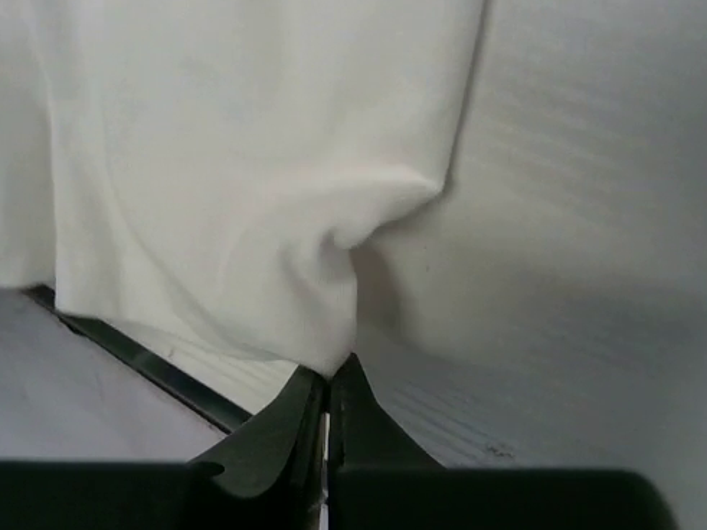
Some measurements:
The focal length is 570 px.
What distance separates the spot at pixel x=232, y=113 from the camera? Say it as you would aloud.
Fourteen centimetres
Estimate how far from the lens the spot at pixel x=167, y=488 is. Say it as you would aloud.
Three centimetres
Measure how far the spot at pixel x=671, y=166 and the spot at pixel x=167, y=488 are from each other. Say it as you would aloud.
Nine centimetres
